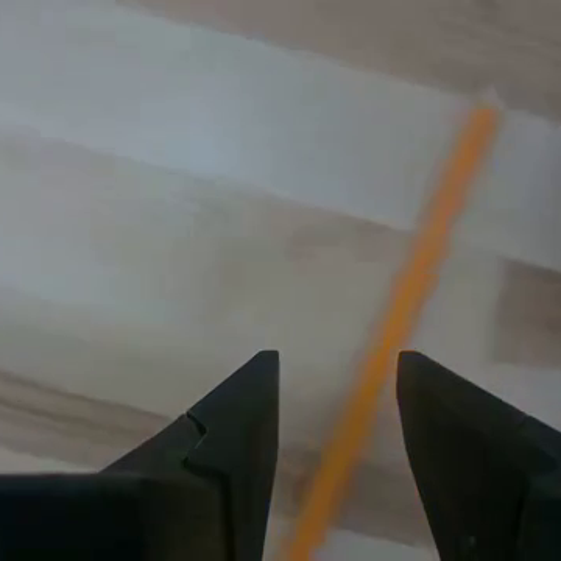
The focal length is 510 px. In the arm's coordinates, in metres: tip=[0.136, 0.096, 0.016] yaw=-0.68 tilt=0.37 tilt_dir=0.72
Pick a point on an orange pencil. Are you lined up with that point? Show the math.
Orange pencil: at (404, 296)
Spot straight below the gripper: (320, 349)
Gap right in the picture ≈ 0.025 m
Gap up in the picture ≈ 0.015 m
Picture right, in the arm's axes = (cos(yaw), sin(yaw)) = (cos(-0.68), sin(-0.68)) = (0.778, -0.629)
Picture up, in the arm's axes = (-sin(yaw), cos(yaw)) = (0.629, 0.778)
Move = gap right · picture right + gap up · picture up = 0.025 · (0.778, -0.629) + 0.015 · (0.629, 0.778) = (0.029, -0.004) m
Goal = tip + move = (0.136, 0.096) + (0.029, -0.004) = (0.165, 0.092) m
Length of the move = √(0.029² + (-0.004)²) = 0.029 m
Lined up (within 0.02 m)? 0.029 ≥ 0.02, so no
